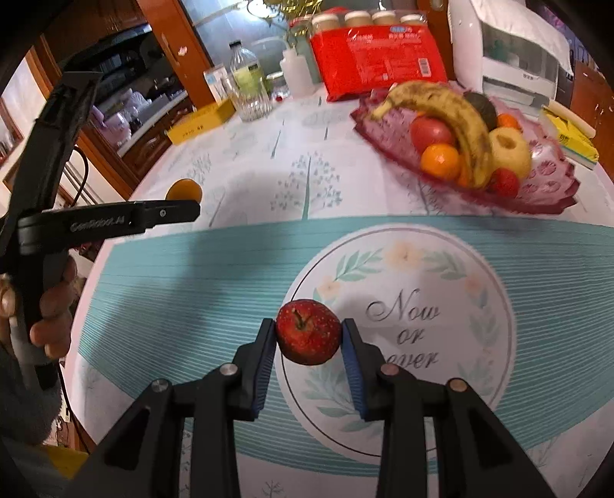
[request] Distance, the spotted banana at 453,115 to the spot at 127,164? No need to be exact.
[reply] Approximately 1491 mm
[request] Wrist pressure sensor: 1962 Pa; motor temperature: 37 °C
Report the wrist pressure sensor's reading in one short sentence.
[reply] The wrist pressure sensor reads 1962 Pa.
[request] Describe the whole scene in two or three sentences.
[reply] A table with a floral covering and a teal band holds a pink glass plate of mixed fruit, with a red packet, a bottle and a drinking glass near the back. Black gripper jaws in the foreground are at a round red fruit, in front of a circular print reading "Now or never". At the left, a hand holds another black gripper with a small orange fruit at its tip.
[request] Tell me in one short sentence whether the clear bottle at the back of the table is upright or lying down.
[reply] The clear bottle is standing upright.
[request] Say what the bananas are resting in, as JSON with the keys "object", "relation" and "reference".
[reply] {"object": "bananas", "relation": "in", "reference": "pink glass fruit plate"}
